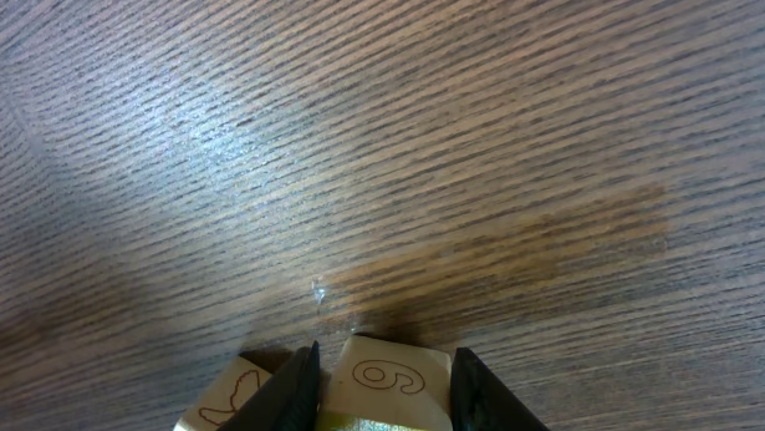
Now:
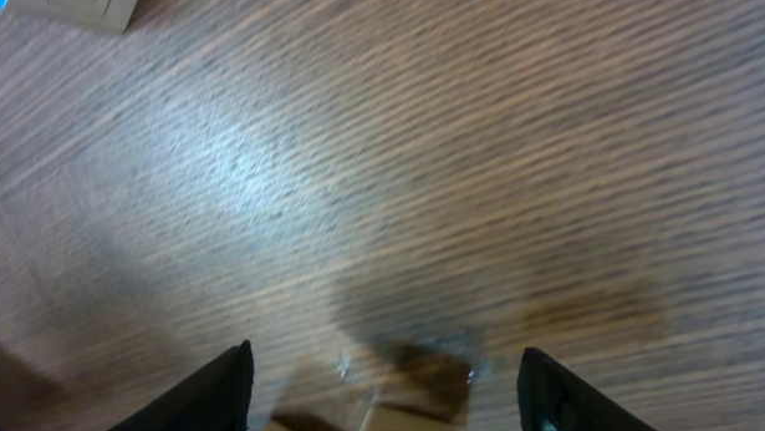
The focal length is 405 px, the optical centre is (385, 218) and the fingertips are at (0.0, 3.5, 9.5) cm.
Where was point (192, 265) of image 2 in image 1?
[149, 182]
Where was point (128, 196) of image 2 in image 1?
[74, 102]
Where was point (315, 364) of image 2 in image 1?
[288, 292]
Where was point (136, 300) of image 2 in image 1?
[85, 225]
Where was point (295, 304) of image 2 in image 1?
[267, 224]
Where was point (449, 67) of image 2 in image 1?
out of view
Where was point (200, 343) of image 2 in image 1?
[161, 272]
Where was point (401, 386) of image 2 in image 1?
[382, 313]
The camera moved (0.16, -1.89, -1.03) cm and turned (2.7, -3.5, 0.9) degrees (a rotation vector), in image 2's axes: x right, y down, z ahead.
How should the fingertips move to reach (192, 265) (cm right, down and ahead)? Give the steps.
Same point in image 1: (149, 182)
Lens distortion: small
With the camera's turn undone = (149, 182) rotated by (-2.7, 3.5, -0.9) degrees = (181, 205)
Disparity in y = 205 - 265 = -60 px
Pixels from centre = 205 - 218 = -13 px
Depth = (focal length · move down - pixels from centre · move ahead) / disparity = (405 · (-1.89) - (-13) · (-1.03)) / (-60) = (-765.45 - 13.39) / (-60) = -778.84 / (-60) = 13.0 cm
Right of the camera = (x - centre x) · depth / focal length = (192 - 385) · 13.0 / 405 = -6.2 cm
Down from the camera = (y - centre y) · depth / focal length = (265 - 218) · 13.0 / 405 = 1.5 cm
Offset = (right, down, depth) - fingertips = (-6.2, 1.5, 13.0) - (0.0, 3.5, 9.5) = (-6.2, -2.0, 3.5) cm
If I closed now, would that point be between the fingertips? no
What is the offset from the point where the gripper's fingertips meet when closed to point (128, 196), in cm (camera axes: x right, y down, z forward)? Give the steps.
Same point in image 1: (74, 102)
Lens distortion: small
With the camera's turn undone = (74, 102) rotated by (-2.7, 3.5, -0.9) degrees = (113, 131)
Disparity in y = 131 - 196 = -65 px
Pixels from centre = 131 - 218 = -87 px
Depth = (focal length · move down - pixels from centre · move ahead) / disparity = (405 · (-1.89) - (-87) · (-1.03)) / (-65) = (-765.45 - 89.61) / (-65) = -855.06 / (-65) = 13.2 cm
Right of the camera = (x - centre x) · depth / focal length = (128 - 385) · 13.2 / 405 = -8.4 cm
Down from the camera = (y - centre y) · depth / focal length = (196 - 218) · 13.2 / 405 = -0.7 cm
Offset = (right, down, depth) - fingertips = (-8.4, -0.7, 13.2) - (0.0, 3.5, 9.5) = (-8.4, -4.2, 3.7) cm
If I closed now, would that point be between the fingertips? no
